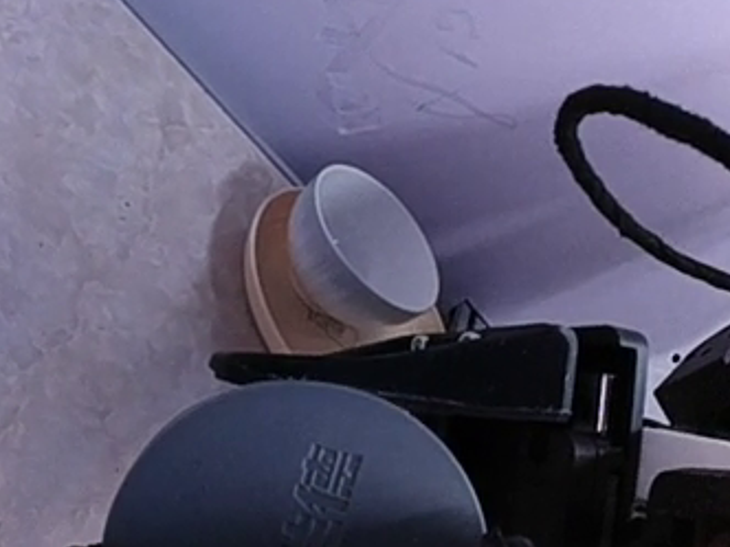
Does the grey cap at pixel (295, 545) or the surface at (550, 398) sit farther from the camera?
the surface at (550, 398)
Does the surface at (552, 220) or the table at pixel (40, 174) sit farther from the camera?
the surface at (552, 220)
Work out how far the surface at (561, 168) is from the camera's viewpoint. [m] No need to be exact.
0.65 m
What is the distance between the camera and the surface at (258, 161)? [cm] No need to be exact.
60 cm
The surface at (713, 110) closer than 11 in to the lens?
no
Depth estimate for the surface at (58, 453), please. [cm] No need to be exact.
34 cm
